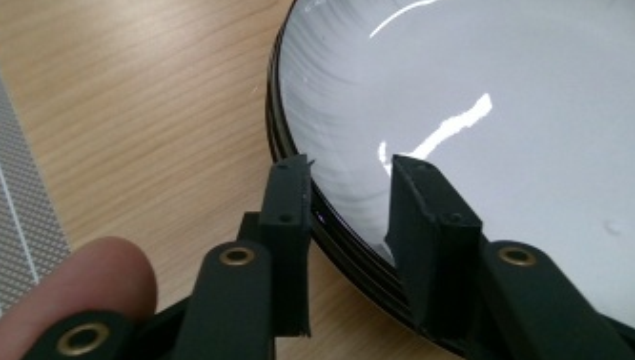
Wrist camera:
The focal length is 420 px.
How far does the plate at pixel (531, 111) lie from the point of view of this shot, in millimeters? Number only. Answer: 165
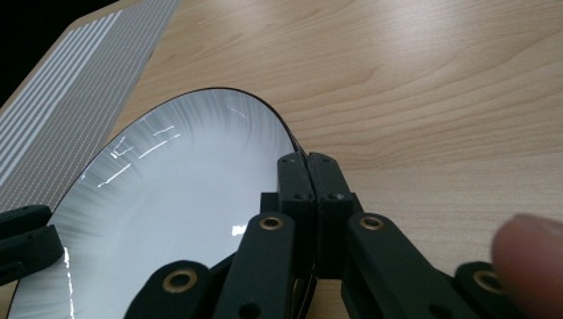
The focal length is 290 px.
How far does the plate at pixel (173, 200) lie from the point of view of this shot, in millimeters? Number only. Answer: 191
